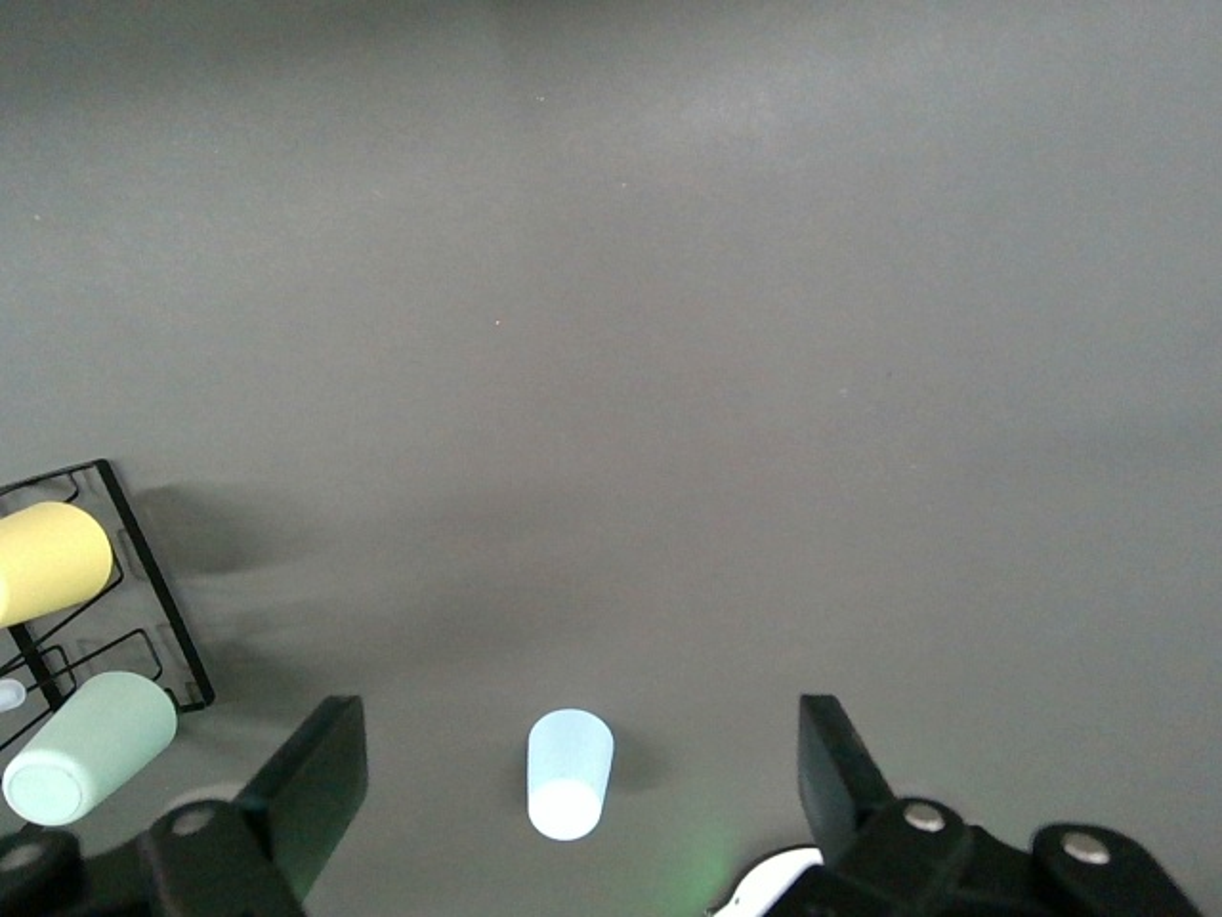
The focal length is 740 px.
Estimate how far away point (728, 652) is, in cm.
63.1
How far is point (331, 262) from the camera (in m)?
0.54
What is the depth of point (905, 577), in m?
0.61
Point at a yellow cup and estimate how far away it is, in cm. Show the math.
Position in the image: (58, 558)
Edge pixels: (56, 503), (56, 610)
Size in the image = 610 − 503 = 107 px
Physical size ≈ 7.6 cm
Depth = focal length × physical size / size in the image = 740 × 7.6 / 107 = 52.6 cm
